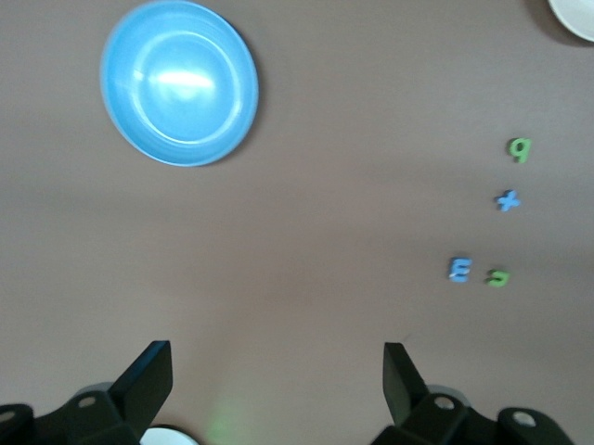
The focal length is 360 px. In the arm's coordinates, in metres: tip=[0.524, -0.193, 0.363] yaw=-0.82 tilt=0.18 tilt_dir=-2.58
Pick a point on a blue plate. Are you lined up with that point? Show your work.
Blue plate: at (180, 78)
Where the gripper would land: (301, 204)
Gap right in the image: about -0.156 m
Gap up in the image: about 0.173 m
Image right, in the arm's axes = (cos(yaw), sin(yaw)) = (cos(-0.82), sin(-0.82)) = (0.682, -0.731)
Image up, in the arm's axes = (-sin(yaw), cos(yaw)) = (0.731, 0.682)
Move = gap right * image right + gap up * image up = -0.156 * (0.682, -0.731) + 0.173 * (0.731, 0.682) = (0.020, 0.232) m
Target = tip + move = (0.524, -0.193) + (0.020, 0.232) = (0.544, 0.039) m
Length of the move = sqrt(0.020^2 + 0.232^2) = 0.233 m
Lined up (within 0.02 m)? 0.233 >= 0.02, so no
